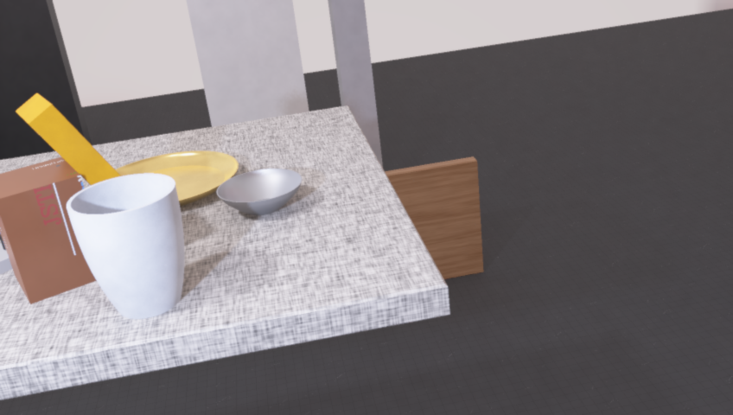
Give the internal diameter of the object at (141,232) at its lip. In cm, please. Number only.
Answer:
7.8
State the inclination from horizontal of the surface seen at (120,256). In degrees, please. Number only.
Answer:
85
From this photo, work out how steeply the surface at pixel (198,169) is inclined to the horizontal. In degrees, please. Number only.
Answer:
1
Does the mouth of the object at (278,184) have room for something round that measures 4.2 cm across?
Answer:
yes
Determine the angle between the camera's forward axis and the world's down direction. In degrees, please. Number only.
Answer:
66
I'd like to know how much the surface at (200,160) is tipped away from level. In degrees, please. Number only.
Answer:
31
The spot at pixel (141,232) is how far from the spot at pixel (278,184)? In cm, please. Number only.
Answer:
25.8
